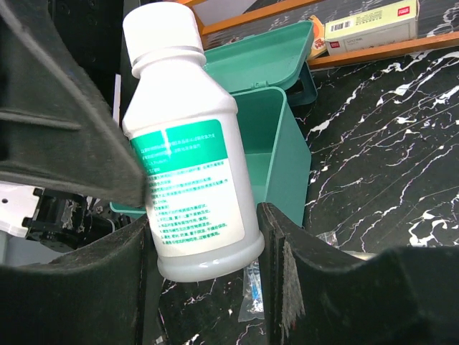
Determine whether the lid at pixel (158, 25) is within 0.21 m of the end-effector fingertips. Yes
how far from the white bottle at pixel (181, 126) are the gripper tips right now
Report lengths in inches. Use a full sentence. Distance from the claw tips to the white bottle at pixel (181, 126) is estimated at 2.6 in.
